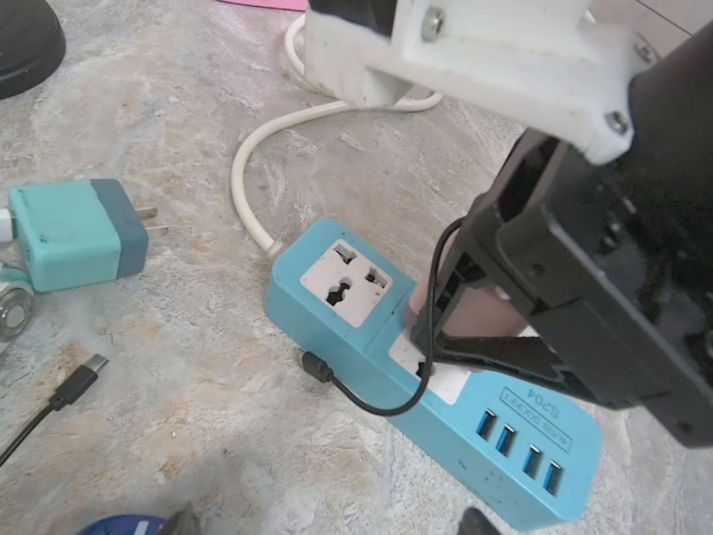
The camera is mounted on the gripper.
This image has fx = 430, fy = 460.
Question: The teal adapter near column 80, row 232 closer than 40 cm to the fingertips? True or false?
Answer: True.

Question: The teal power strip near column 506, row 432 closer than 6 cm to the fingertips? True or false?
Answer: False.

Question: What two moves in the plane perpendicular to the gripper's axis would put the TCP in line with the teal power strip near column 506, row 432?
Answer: Right by 7.8 cm, down by 5.3 cm.

